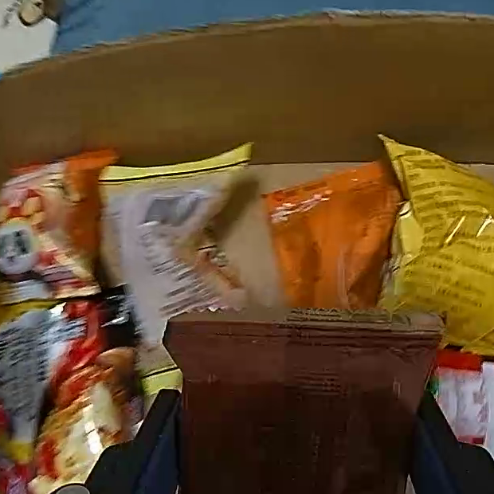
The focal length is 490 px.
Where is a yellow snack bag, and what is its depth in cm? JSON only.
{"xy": [458, 246], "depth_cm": 17.7}
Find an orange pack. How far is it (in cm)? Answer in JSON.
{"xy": [330, 225], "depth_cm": 21.2}
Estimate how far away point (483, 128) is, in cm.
20.0
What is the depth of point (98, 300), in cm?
23.4
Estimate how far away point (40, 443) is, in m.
0.21
